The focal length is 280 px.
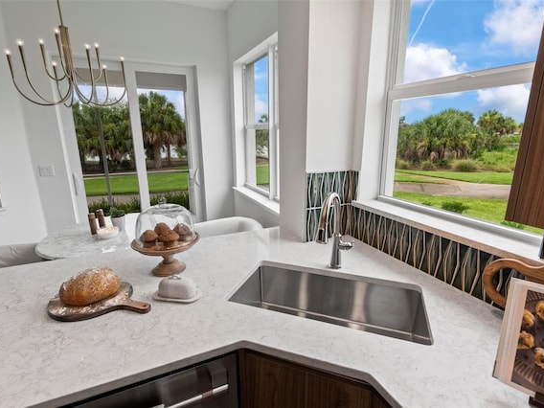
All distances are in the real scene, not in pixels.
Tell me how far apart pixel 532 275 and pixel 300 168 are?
3.16 ft

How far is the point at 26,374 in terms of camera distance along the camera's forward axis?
2.20 feet

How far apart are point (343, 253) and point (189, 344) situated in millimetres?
800

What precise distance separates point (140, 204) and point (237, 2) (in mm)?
2346

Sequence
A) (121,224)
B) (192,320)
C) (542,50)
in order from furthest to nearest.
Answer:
(121,224), (192,320), (542,50)

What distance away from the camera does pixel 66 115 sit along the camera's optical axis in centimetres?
278

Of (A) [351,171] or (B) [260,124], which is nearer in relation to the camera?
(A) [351,171]

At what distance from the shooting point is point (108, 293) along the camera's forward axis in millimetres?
930

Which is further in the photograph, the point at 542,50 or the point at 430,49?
the point at 430,49

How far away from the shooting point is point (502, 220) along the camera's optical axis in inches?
38.7

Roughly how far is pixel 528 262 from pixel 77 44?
3.54 m

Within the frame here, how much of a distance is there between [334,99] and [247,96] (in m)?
1.96

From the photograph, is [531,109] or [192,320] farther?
[192,320]

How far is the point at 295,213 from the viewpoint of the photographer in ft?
4.98

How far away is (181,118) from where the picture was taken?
328cm

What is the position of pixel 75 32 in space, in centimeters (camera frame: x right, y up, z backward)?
(-181, 158, -262)

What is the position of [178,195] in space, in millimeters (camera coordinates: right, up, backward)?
(-1143, 100, -3465)

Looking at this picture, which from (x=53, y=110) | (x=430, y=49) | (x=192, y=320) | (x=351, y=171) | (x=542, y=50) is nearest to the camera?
(x=542, y=50)

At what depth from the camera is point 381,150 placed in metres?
1.45

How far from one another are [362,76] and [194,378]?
1.40m

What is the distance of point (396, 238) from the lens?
123 centimetres

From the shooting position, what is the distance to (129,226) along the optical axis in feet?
8.12

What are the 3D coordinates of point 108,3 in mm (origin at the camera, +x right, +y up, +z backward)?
(-1515, 1865, -2636)
